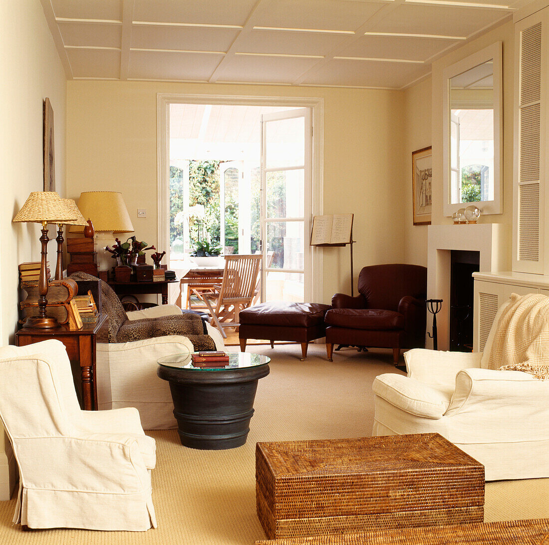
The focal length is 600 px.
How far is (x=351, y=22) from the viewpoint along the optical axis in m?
4.52

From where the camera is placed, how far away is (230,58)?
215 inches

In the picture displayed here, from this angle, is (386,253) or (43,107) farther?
(386,253)

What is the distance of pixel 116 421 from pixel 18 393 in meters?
0.52

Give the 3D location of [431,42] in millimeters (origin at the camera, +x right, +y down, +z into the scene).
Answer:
(1325, -1940, 5039)

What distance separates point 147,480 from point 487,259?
3.22 meters

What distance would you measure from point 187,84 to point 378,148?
2239 mm

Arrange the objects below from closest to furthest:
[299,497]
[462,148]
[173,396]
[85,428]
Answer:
[299,497] → [85,428] → [173,396] → [462,148]

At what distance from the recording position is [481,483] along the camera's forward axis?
2.24 metres

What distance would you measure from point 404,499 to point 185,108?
24.3 feet

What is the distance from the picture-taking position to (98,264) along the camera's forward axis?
6176 millimetres

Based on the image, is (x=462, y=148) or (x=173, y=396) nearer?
(x=173, y=396)

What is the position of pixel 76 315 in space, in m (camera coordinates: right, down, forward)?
(-1.01, 0.22, 3.05)

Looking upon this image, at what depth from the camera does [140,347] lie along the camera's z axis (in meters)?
3.69

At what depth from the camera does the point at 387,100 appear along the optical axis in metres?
6.82

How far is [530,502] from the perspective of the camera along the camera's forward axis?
262cm

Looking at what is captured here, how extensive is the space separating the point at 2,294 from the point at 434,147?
4209 millimetres

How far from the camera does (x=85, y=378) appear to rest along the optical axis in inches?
116

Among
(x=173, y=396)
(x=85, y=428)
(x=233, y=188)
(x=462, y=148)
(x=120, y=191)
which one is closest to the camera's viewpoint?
(x=85, y=428)

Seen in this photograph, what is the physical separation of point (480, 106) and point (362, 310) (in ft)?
6.91

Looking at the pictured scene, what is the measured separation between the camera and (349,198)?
22.3 ft

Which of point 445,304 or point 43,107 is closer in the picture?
point 43,107

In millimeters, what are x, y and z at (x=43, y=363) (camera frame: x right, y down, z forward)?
(-883, 346, 2283)
